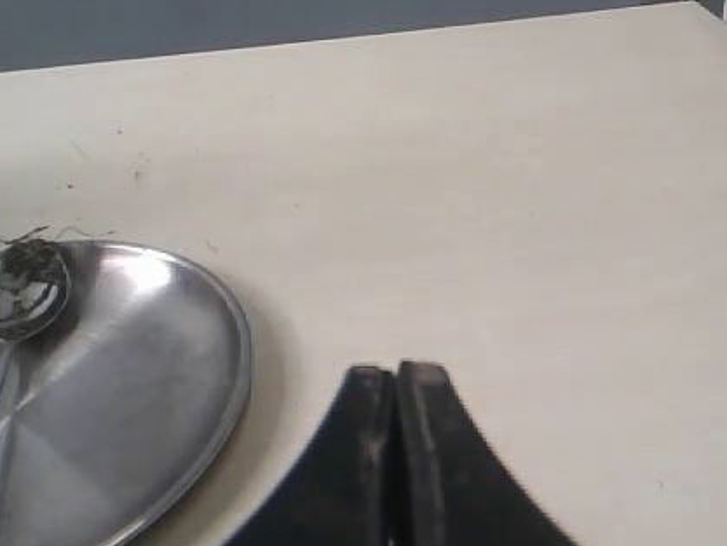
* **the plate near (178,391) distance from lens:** 14.9 in
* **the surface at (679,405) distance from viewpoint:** 14.3 in
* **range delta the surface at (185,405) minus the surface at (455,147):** -6.5 in
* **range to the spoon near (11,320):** 16.0 in
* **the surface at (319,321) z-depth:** 16.4 in
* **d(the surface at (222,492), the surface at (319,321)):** 3.9 in
